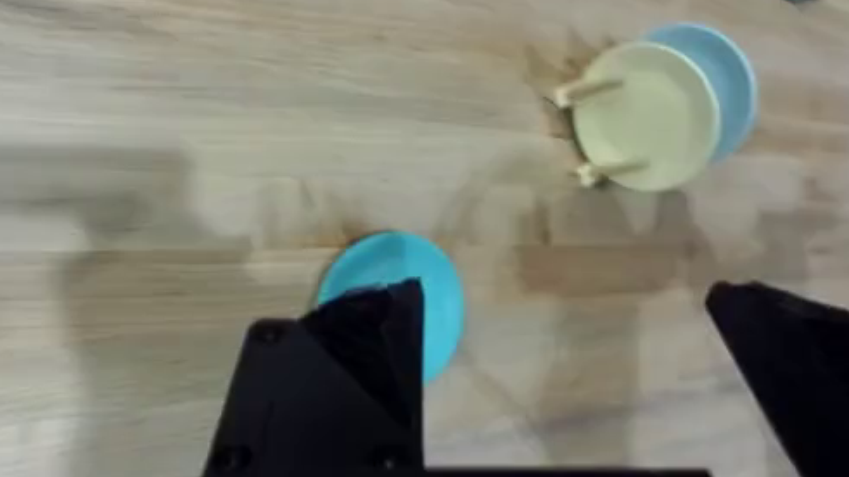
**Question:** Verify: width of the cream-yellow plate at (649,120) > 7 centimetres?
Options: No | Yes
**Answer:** Yes

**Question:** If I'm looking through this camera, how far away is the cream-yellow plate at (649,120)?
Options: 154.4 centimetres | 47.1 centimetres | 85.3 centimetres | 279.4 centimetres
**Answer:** 47.1 centimetres

